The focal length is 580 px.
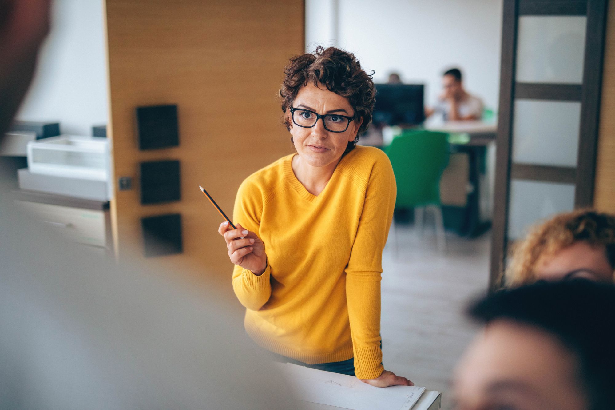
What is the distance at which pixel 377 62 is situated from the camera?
9.12 m

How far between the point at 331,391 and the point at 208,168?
181 cm

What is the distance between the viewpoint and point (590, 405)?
0.93 ft

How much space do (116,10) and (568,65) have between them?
2.19 m

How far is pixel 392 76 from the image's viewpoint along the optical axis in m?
5.97

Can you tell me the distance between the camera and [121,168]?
2.63 meters

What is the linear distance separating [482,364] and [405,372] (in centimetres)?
279

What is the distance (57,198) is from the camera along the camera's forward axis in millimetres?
2701

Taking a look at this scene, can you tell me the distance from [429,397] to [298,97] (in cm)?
74

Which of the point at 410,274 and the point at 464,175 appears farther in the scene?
the point at 464,175

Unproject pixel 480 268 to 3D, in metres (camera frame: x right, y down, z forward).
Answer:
(1.36, 0.50, 4.52)

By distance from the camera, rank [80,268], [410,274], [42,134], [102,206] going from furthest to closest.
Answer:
1. [410,274]
2. [42,134]
3. [102,206]
4. [80,268]

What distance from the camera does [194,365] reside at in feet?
1.42

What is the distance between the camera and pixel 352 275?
1.34 m

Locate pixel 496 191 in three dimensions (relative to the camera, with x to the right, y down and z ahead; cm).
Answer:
(105, -7, 321)

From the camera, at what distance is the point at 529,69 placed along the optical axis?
3.03 m

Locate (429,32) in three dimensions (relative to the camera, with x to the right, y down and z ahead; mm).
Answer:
(1820, -2570, 8594)

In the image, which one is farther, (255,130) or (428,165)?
(428,165)

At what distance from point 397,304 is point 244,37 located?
2013 mm

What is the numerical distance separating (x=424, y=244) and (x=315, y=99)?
405 centimetres

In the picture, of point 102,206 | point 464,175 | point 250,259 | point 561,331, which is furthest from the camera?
point 464,175

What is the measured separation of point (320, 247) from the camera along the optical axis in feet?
4.40

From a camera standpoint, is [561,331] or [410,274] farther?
[410,274]
